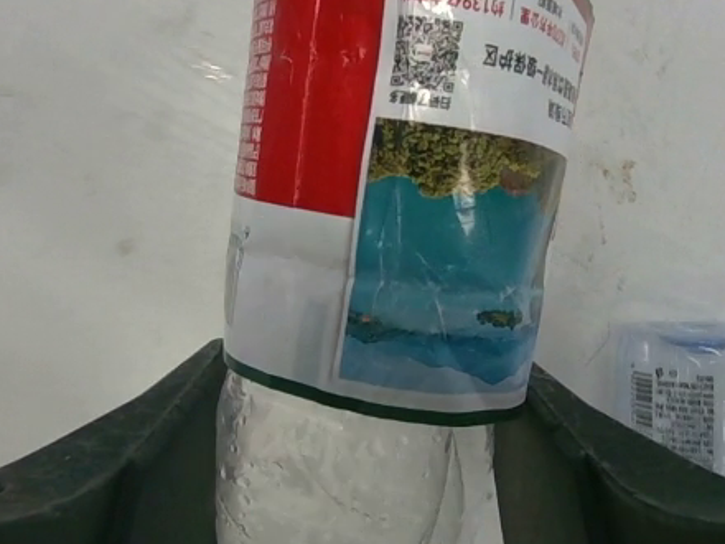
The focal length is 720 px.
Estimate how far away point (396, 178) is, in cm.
8.7
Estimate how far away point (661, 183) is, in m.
0.263
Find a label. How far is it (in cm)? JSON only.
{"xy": [424, 9], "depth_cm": 8.5}
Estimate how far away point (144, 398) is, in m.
0.110
